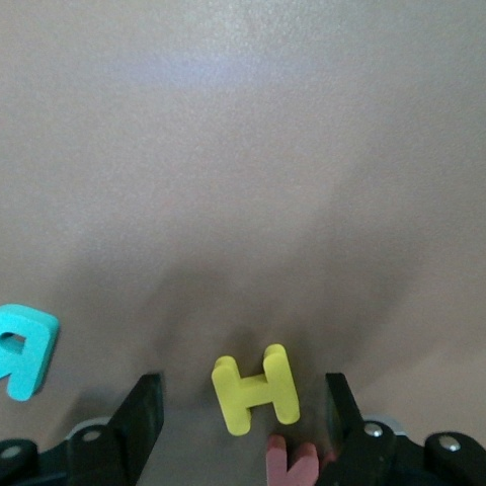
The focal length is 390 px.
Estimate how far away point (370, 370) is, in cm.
16.0
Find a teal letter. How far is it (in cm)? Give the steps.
Pixel: (14, 356)
Edge pixels: (2, 377), (25, 306)
Apparent size = √((25 - 2)² + (377 - 306)²) = 75 px
Actual size ≈ 2.8 cm
Depth = focal length × actual size / apparent size = 390 × 2.8 / 75 = 14.6 cm
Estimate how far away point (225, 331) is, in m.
0.154
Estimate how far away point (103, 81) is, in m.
0.131
